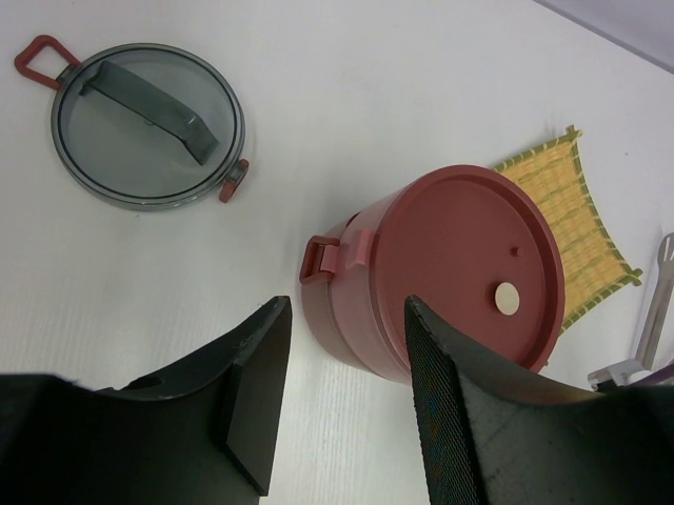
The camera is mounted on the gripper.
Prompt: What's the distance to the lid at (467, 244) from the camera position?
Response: Roughly 262 mm.

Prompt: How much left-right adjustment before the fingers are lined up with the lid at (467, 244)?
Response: 78 mm right.

